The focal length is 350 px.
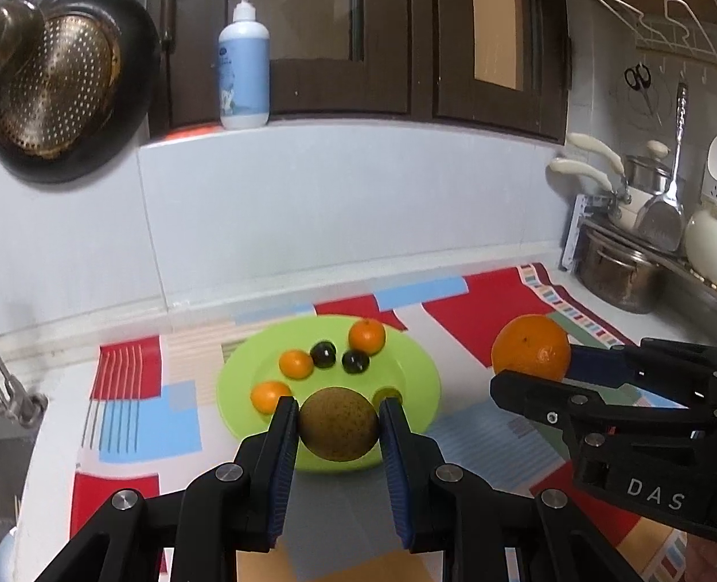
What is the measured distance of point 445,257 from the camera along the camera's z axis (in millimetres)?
537

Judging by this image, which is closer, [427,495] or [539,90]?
[427,495]

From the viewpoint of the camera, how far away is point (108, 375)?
322 millimetres

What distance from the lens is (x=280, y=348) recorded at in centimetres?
38.5

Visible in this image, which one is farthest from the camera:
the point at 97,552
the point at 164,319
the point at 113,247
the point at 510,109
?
the point at 510,109

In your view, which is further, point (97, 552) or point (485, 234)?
point (485, 234)

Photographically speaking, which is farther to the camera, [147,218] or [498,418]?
[147,218]

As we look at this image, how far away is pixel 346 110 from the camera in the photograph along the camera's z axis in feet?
1.472

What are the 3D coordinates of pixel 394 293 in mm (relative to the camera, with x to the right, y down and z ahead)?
(51, 3, 498)

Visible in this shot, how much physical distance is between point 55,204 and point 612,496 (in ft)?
1.630

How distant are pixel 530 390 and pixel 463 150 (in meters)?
0.427

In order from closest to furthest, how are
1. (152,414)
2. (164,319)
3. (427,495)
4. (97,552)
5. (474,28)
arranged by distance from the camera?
(97,552)
(427,495)
(152,414)
(164,319)
(474,28)

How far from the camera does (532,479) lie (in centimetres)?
24.7

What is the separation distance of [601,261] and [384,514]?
1.874 ft

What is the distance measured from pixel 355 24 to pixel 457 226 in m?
0.344

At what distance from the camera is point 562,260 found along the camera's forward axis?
0.637 meters

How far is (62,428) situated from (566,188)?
34.40 inches

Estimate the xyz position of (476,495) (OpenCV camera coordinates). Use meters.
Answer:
(0.026, 0.043, 0.063)

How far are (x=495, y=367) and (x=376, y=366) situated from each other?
22.4cm

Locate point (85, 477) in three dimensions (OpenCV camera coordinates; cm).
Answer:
(-23.5, 15.7, 20.3)

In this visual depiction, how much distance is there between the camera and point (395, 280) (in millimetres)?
502

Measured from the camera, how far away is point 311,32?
1.288ft

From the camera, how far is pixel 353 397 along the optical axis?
0.112 metres
